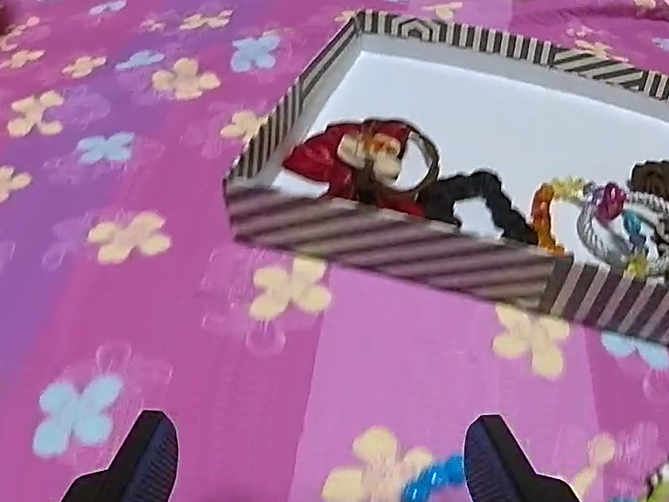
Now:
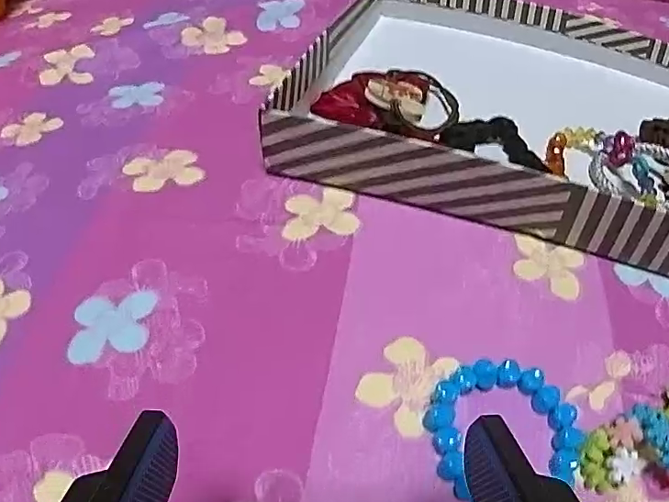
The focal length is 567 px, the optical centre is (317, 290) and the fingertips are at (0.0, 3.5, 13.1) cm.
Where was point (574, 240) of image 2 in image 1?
[559, 310]
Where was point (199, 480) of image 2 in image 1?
out of view
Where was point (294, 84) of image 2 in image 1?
[262, 145]
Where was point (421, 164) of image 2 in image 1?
[397, 237]
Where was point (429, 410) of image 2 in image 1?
out of view
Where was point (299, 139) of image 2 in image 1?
[267, 209]
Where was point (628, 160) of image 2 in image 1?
[619, 213]
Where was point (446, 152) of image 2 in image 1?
[423, 226]
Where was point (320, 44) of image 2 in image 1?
[292, 95]
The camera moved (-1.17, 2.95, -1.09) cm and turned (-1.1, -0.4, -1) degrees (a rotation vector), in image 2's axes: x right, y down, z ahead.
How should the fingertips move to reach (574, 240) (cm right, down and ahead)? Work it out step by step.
Same point in image 1: (559, 310)
Lens distortion: too large to triangulate
Estimated depth ≈ 24.3 cm
Right of the camera ≈ 11.9 cm
Down from the camera ≈ -2.3 cm
From the fingertips = (right, down, depth) - fingertips = (11.9, -2.3, 24.3) - (0.0, 3.5, 13.1) = (11.9, -5.8, 11.2) cm
Between the fingers? no
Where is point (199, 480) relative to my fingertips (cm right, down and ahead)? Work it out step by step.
Same point in image 1: out of view, so can't triangulate
Estimated depth ≈ 17.8 cm
Right of the camera ≈ -3.9 cm
Down from the camera ≈ 6.3 cm
From the fingertips = (right, down, depth) - fingertips = (-3.9, 6.3, 17.8) - (0.0, 3.5, 13.1) = (-3.9, 2.8, 4.7) cm
Between the fingers? no
